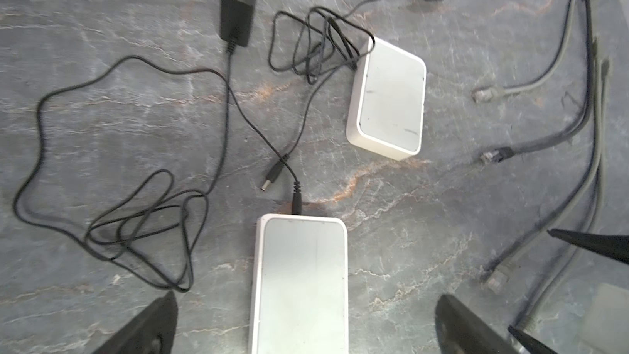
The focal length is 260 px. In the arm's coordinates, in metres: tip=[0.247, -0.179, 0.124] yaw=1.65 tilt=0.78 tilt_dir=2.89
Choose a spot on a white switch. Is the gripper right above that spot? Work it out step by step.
White switch: pixel (299, 337)
Going straight down, the gripper lands at: (253, 279)
Gap right in the image ≈ 0.033 m
Gap up in the image ≈ -0.037 m
Image right, in the arm's axes = (cos(yaw), sin(yaw)) = (cos(1.65), sin(1.65)) = (-0.079, 0.997)
Image up, in the arm's axes = (-sin(yaw), cos(yaw)) = (-0.997, -0.079)
Move = gap right × image right + gap up × image up = 0.033 × (-0.079, 0.997) + (-0.037) × (-0.997, -0.079) = (0.034, 0.036) m
New position = tip + move = (0.247, -0.179) + (0.034, 0.036) = (0.281, -0.143) m
Length of the move = √(0.034² + 0.036²) = 0.050 m
Lined up (within 0.02 m)? 0.050 ≥ 0.02, so no
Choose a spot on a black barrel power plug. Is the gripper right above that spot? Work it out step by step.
Black barrel power plug: pixel (295, 204)
Going straight down, the gripper lands at: (253, 279)
Gap right in the image ≈ 0.035 m
Gap up in the image ≈ 0.050 m
Image right, in the arm's axes = (cos(yaw), sin(yaw)) = (cos(1.65), sin(1.65)) = (-0.079, 0.997)
Image up, in the arm's axes = (-sin(yaw), cos(yaw)) = (-0.997, -0.079)
Move = gap right × image right + gap up × image up = 0.035 × (-0.079, 0.997) + 0.050 × (-0.997, -0.079) = (-0.053, 0.031) m
New position = tip + move = (0.247, -0.179) + (-0.053, 0.031) = (0.194, -0.148) m
Length of the move = √((-0.053)² + 0.031²) = 0.061 m
Lined up (within 0.02 m)? 0.061 ≥ 0.02, so no
